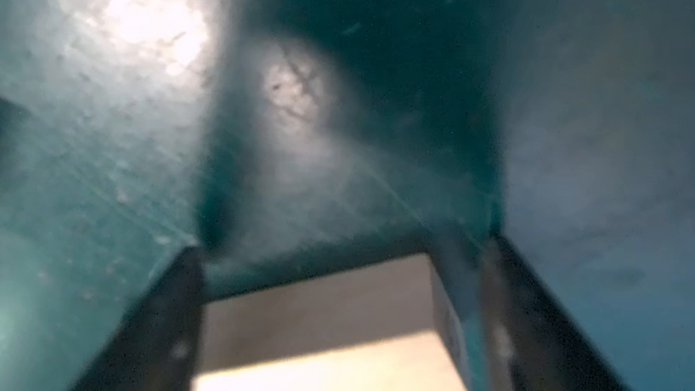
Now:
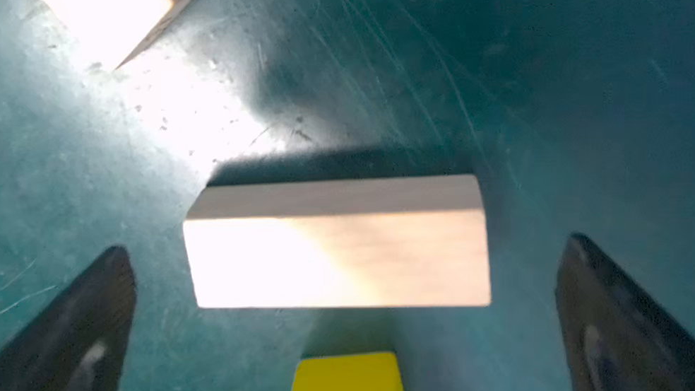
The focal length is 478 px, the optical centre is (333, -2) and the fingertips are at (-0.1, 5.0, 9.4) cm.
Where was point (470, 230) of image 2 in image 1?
[424, 353]
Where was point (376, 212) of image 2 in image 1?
[314, 351]
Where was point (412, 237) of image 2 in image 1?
[360, 368]
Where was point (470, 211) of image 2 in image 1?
[419, 334]
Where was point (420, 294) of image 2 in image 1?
out of view
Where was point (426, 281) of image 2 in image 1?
out of view
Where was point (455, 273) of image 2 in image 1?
[421, 388]
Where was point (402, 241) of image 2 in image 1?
[349, 372]
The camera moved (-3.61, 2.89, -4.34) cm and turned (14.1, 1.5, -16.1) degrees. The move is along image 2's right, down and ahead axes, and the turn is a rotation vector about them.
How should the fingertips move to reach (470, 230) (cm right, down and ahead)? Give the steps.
Match in image 1: (424, 353)
Lens distortion: small
With the camera's turn undone = (424, 353) rotated by (-14.1, -1.5, 16.1) degrees = (285, 594)
Parallax in y = 594 - 230 = 364 px
Pixels from centre = 594 - (-2) = 596 px
Depth = (focal length * move down - pixels from centre * move ahead) / parallax = (478 * 2.89 - 596 * (-4.34)) / 364 = (1381.42 - (-2586.64)) / 364 = 3968.06 / 364 = 10.9 cm
Right of the camera: about 3.1 cm
Down from the camera: about 5.0 cm
From the fingertips = (right, down, depth) - fingertips = (3.1, 5.0, 10.9) - (-0.1, 5.0, 9.4) = (3.2, 0.0, 1.5) cm
Would the fingertips close on that exact spot? maybe
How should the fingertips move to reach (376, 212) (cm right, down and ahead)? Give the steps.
Match in image 1: (314, 351)
Lens distortion: small
With the camera's turn undone = (314, 351) rotated by (-14.1, -1.5, 16.1) degrees = (152, 551)
Parallax in y = 551 - 212 = 339 px
Pixels from centre = 551 - (-2) = 553 px
Depth = (focal length * move down - pixels from centre * move ahead) / parallax = (478 * 2.89 - 553 * (-4.34)) / 339 = (1381.42 - (-2400.02)) / 339 = 3781.44 / 339 = 11.2 cm
Right of the camera: about 1.0 cm
Down from the camera: about 4.7 cm
From the fingertips = (right, down, depth) - fingertips = (1.0, 4.7, 11.2) - (-0.1, 5.0, 9.4) = (1.1, -0.3, 1.8) cm
Would the fingertips close on that exact spot? no
